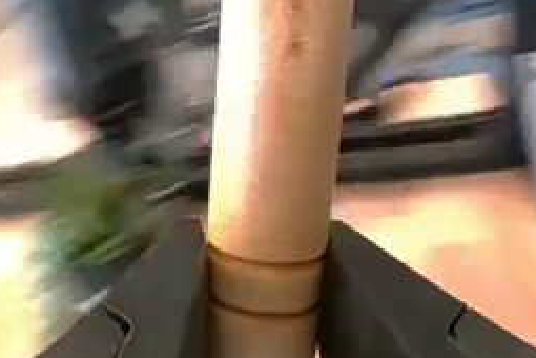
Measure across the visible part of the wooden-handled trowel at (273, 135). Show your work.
True size: about 1.7 cm
Opposite edges: (212, 132), (338, 140)
Size in pixels = sqrt((338 - 212)^2 + (140 - 132)^2) = 126 px
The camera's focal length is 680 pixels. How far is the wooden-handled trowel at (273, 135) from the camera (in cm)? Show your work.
Depth = focal length * true size / size in pixels = 680 * 1.7 / 126 = 9.2 cm
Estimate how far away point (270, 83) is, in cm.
9.0
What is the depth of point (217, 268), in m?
0.096
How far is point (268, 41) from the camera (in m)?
0.089
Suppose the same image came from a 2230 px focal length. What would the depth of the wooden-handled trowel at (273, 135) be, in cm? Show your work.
Depth = focal length * true size / size in pixels = 2230 * 1.7 / 126 = 30.1 cm
